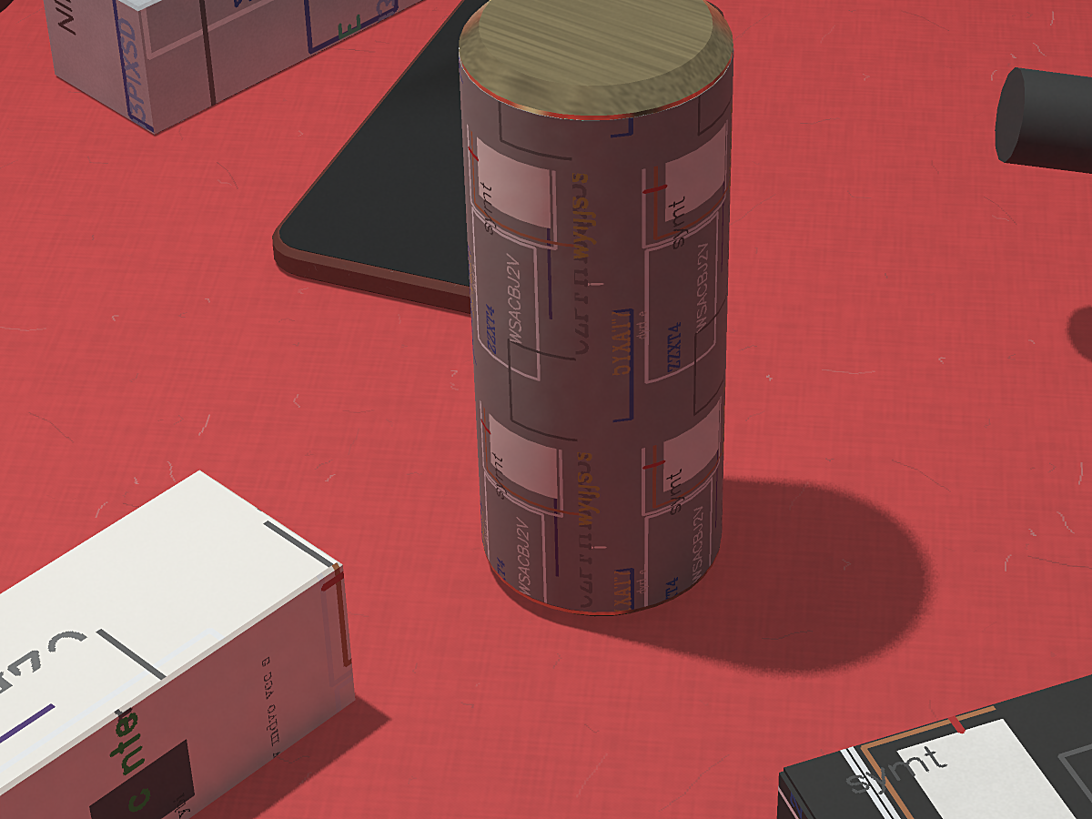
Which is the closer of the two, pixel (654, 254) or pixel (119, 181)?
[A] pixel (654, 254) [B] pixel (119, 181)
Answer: A
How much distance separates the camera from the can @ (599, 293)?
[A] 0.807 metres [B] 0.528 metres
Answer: B
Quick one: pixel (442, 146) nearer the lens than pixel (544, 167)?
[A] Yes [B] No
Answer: B
